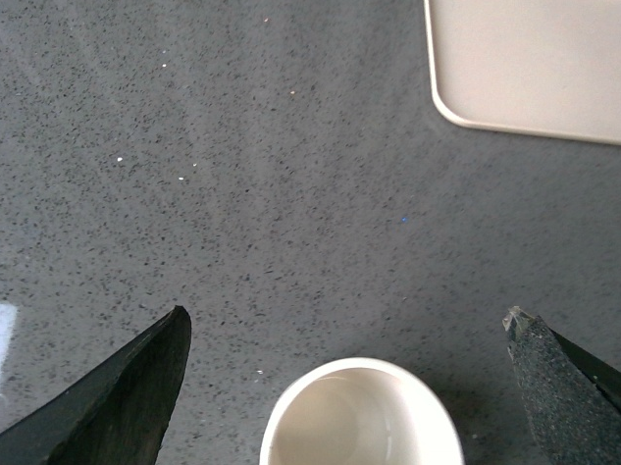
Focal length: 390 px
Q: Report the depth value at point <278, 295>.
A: Looks like 27.7 centimetres.
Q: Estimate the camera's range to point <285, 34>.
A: About 36.7 centimetres.
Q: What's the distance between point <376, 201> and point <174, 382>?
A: ~24.7 centimetres
